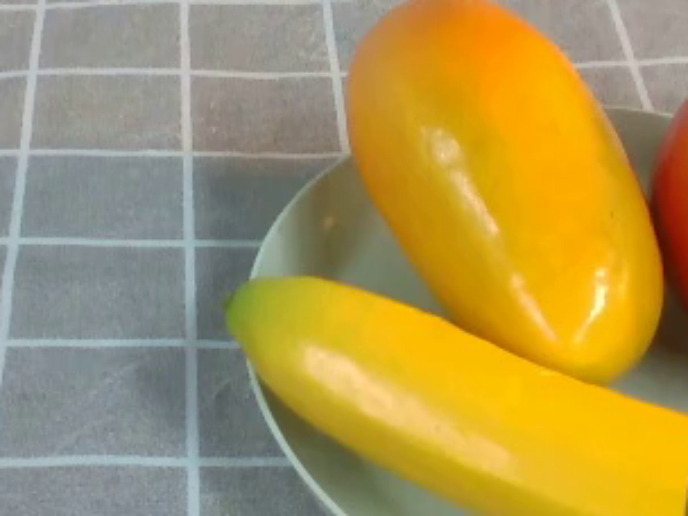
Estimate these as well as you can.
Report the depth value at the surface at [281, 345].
From the viewpoint of this photo, the surface at [281, 345] is 0.318 meters away.
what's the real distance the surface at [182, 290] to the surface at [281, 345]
A straight line from the surface at [182, 290] to the surface at [281, 345] would be 0.075 meters long.
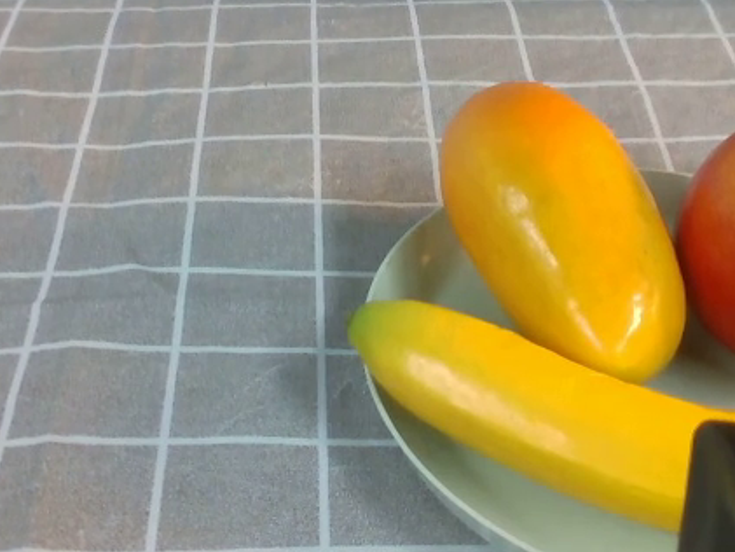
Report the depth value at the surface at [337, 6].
From the viewpoint of this photo, the surface at [337, 6] is 0.561 meters away.
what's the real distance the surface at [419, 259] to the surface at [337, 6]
A straight line from the surface at [419, 259] to the surface at [337, 6] would be 0.230 meters long.
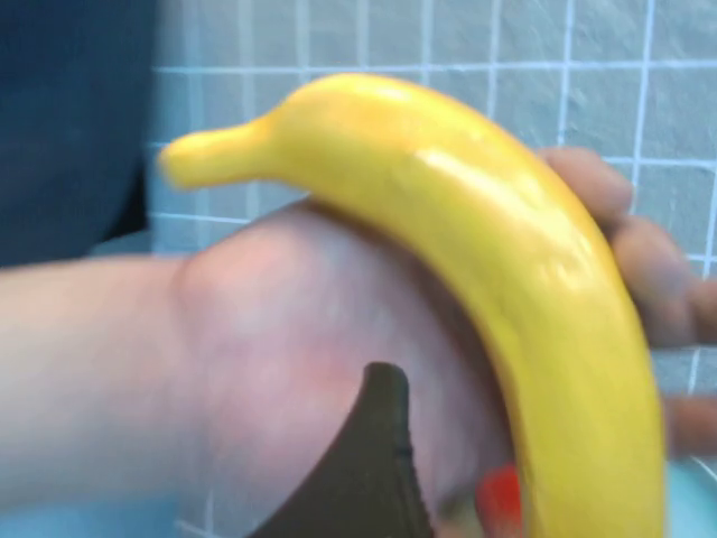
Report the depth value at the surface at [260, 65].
From the viewpoint of this photo, the surface at [260, 65] is 0.461 meters away.
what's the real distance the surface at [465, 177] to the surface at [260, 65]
A straight line from the surface at [465, 177] to the surface at [260, 65] would be 0.373 meters long.
